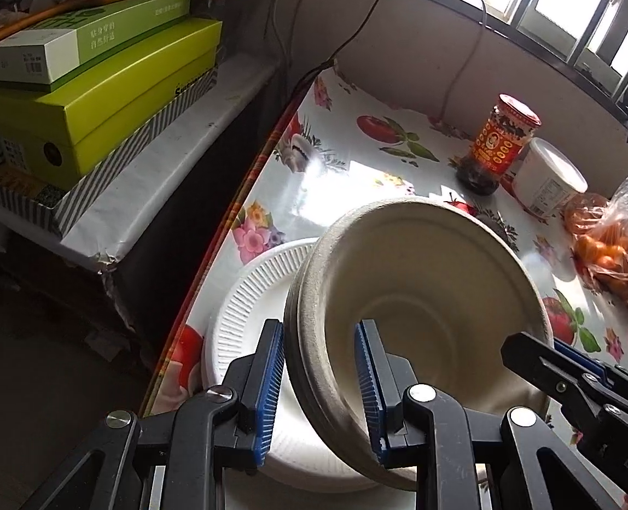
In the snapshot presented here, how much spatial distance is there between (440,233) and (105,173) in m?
0.286

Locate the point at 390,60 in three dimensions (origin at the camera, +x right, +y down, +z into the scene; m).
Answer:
(0.134, -0.339, 0.508)

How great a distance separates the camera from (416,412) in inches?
2.94

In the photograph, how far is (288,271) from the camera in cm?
24.3

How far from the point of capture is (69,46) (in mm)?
181

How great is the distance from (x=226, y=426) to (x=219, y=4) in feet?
1.616

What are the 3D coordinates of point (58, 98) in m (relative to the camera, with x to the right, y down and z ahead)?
(-0.201, -0.121, 0.185)

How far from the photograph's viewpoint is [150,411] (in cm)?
17.0

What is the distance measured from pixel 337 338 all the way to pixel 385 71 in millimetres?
526

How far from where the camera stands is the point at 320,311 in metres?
0.114

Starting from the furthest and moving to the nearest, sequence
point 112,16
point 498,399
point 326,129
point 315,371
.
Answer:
point 326,129 > point 112,16 > point 498,399 > point 315,371

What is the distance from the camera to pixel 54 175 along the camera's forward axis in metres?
0.237

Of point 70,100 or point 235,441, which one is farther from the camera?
point 70,100

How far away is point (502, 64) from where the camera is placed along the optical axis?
46.2 cm

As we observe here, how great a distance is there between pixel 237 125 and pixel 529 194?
0.453 metres

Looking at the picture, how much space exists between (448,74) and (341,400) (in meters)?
0.593

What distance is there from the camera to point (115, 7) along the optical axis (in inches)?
8.70

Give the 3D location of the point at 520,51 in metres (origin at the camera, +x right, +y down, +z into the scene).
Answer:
(0.370, -0.360, 0.434)

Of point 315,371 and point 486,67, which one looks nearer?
point 315,371

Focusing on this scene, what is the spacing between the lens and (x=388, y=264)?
17.0 centimetres

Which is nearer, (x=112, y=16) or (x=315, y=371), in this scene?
(x=315, y=371)

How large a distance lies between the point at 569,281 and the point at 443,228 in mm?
357

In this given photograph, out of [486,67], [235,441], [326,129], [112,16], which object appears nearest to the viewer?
[235,441]
